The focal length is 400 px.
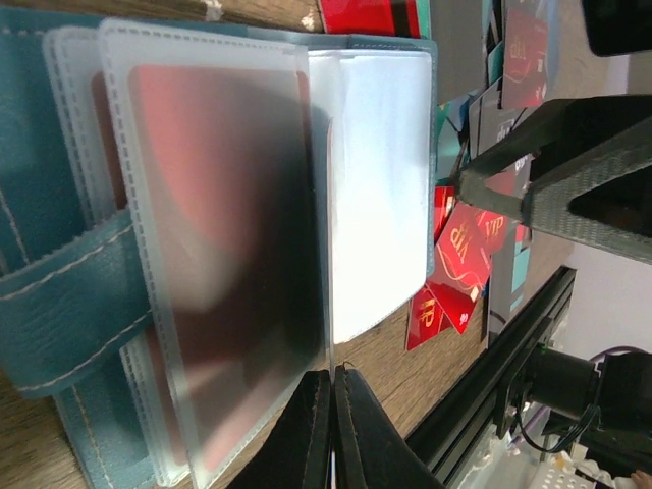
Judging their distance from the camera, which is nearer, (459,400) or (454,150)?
(454,150)

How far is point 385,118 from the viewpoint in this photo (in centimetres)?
13.3

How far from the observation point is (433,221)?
18.0 cm

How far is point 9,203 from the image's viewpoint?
6.5 centimetres

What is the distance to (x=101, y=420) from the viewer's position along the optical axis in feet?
0.277

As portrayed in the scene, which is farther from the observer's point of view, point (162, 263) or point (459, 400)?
point (459, 400)

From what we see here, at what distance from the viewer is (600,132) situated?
0.187 metres

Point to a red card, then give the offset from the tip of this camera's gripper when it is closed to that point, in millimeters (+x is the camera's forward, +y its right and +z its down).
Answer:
[219,204], offset (-13, -23, -44)

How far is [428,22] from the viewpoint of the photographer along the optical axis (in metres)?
0.161

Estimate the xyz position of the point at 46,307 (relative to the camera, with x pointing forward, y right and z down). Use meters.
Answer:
(0.061, -0.044, 0.009)

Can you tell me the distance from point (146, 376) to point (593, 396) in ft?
1.486

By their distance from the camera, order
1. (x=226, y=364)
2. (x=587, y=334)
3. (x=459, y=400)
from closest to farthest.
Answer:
(x=226, y=364), (x=459, y=400), (x=587, y=334)

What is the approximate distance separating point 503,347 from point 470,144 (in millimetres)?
247

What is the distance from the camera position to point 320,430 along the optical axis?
66 mm

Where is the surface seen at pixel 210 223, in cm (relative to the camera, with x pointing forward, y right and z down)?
(8.1, -2.4, -0.5)

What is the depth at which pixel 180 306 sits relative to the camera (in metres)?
0.078

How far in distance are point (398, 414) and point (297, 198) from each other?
0.161 meters

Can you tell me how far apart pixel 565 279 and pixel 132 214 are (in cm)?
69.7
